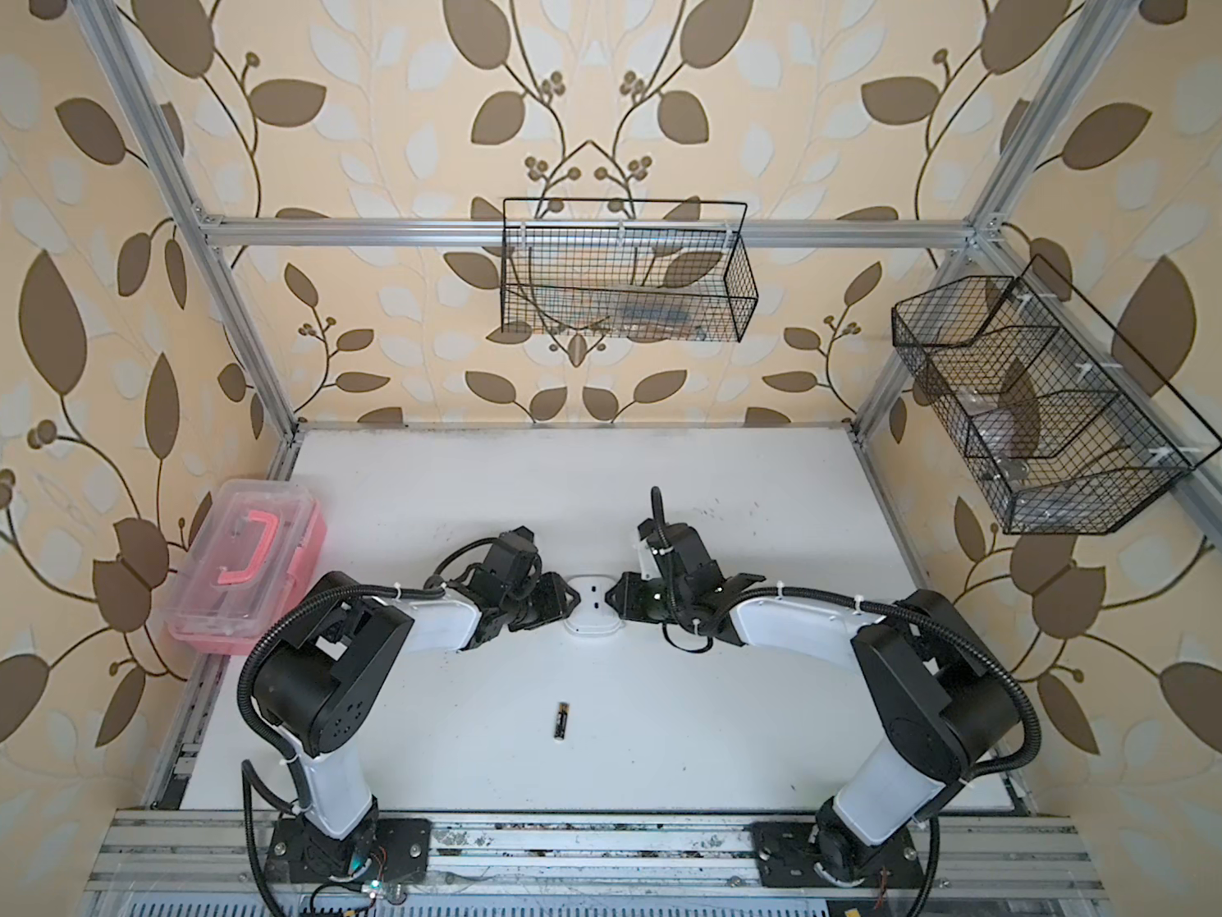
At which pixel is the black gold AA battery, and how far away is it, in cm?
(563, 718), 85.3 cm
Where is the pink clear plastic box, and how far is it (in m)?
(259, 544), 0.912 m
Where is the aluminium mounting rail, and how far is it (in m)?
(136, 855), 0.762 m
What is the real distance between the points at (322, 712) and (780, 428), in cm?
105.8
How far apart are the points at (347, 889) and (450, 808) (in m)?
0.146
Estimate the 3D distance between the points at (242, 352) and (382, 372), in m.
0.247
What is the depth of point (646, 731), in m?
0.852
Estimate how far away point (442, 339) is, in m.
1.101
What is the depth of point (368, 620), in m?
0.545
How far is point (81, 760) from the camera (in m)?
0.724
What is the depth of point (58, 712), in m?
0.696
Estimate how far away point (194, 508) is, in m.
0.966
